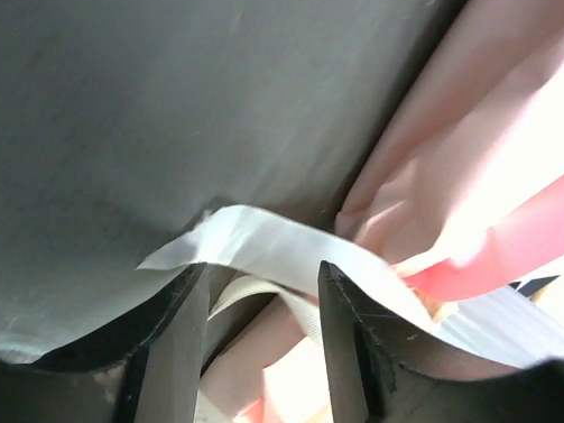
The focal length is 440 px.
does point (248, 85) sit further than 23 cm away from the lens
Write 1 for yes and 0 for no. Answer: 0
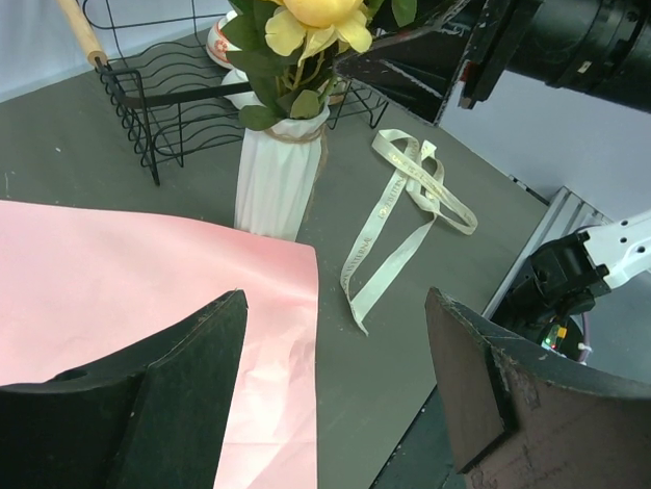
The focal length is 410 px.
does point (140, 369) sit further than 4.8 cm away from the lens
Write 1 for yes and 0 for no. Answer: 1
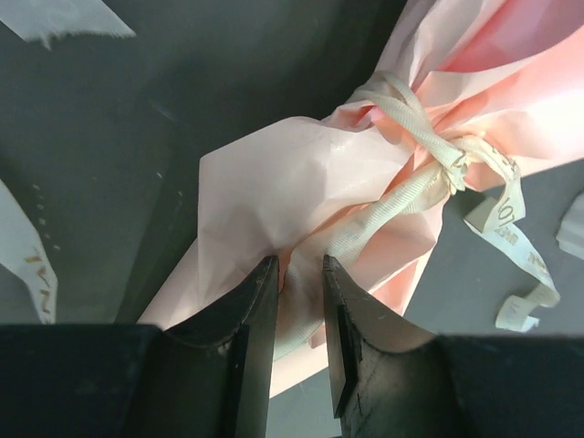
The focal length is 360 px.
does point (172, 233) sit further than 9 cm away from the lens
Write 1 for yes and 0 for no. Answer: 1
